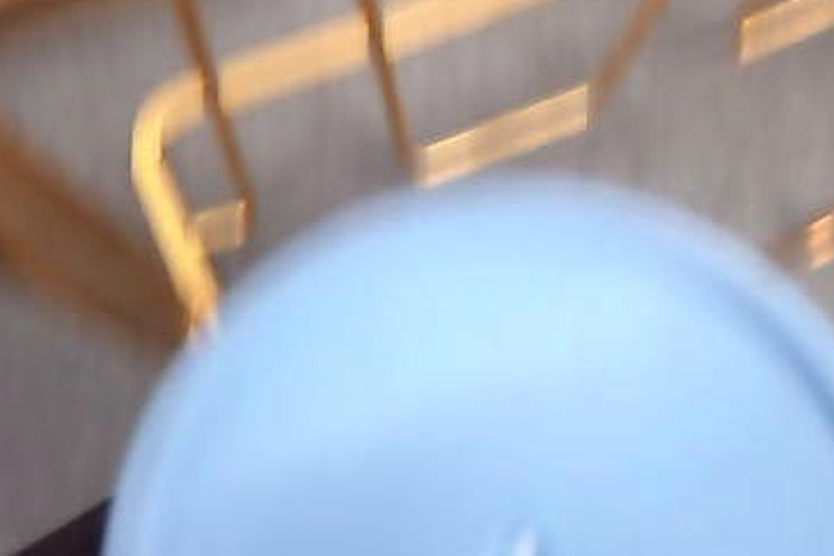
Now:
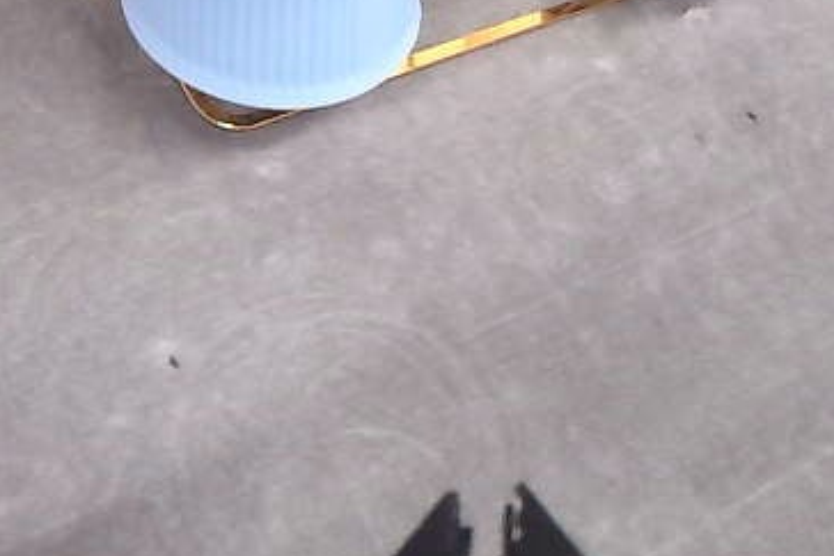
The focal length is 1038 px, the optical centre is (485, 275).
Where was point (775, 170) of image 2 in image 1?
out of view
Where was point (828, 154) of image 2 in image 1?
out of view
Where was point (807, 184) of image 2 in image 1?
out of view
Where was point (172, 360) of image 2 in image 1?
out of view
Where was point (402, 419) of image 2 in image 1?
out of view
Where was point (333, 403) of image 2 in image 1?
out of view
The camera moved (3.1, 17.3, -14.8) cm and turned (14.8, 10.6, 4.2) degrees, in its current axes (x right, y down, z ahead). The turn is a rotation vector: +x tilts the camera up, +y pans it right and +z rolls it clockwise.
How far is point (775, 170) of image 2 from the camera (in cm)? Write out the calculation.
Same point in image 1: out of view, so can't triangulate
Estimated depth: about 36.5 cm
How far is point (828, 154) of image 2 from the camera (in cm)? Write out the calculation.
Same point in image 1: out of view, so can't triangulate
Estimated depth: about 37.4 cm
